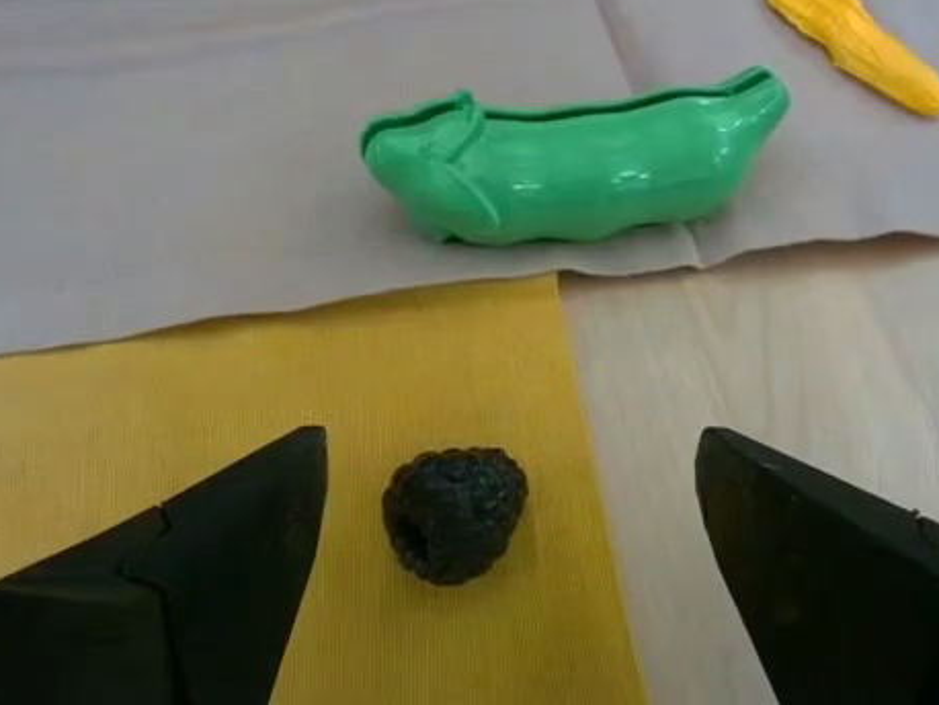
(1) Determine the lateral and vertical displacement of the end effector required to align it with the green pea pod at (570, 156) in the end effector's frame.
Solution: right 1.5 centimetres, up 4.5 centimetres
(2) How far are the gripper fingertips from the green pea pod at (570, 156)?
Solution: 6.8 centimetres
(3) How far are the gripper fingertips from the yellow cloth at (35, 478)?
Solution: 9.3 centimetres
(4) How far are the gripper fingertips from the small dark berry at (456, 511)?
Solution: 1.4 centimetres
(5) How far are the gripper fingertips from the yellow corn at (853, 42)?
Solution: 16.9 centimetres
